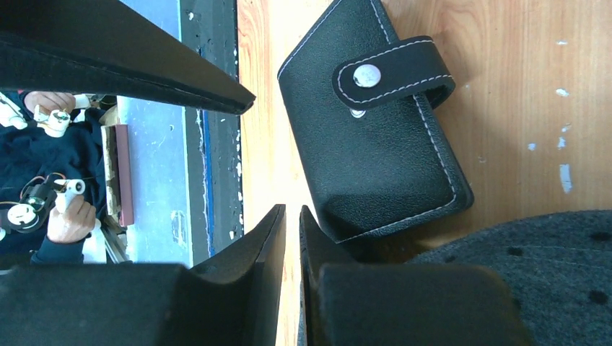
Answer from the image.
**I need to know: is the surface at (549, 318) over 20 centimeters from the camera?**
no

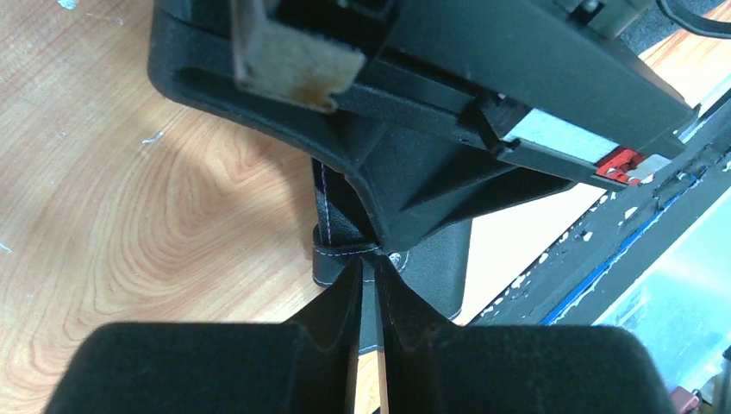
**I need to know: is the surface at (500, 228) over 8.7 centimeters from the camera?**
yes

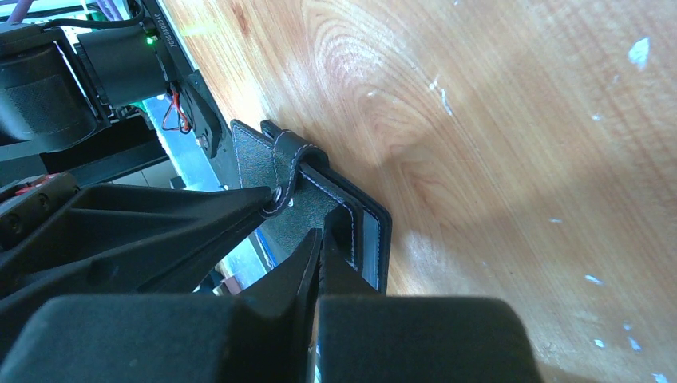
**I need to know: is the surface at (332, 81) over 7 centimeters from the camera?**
yes

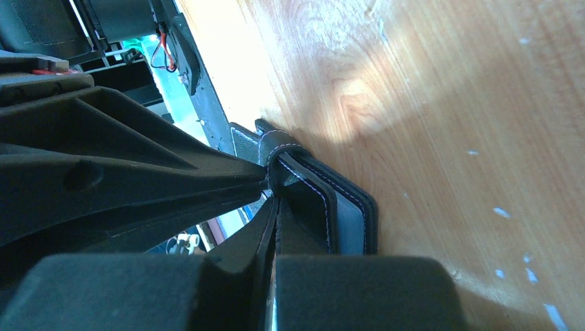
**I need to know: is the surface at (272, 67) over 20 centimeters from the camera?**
no

